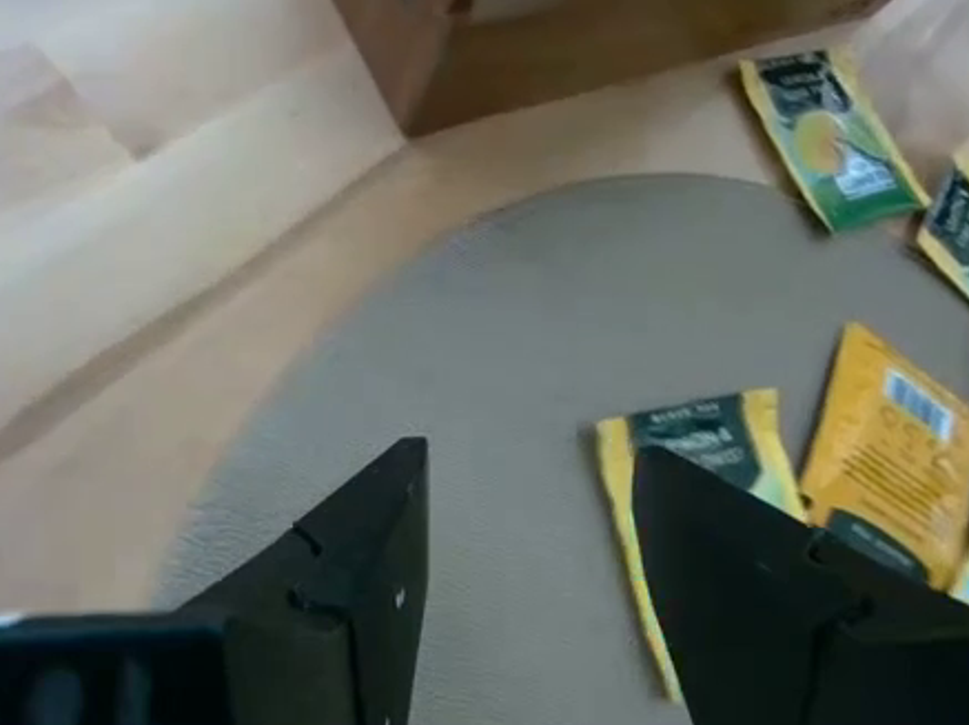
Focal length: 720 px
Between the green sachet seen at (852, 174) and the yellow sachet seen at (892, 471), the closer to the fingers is the yellow sachet.
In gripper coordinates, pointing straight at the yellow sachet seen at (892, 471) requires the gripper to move down.
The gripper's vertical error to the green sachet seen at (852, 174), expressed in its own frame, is 1.0 inches up.
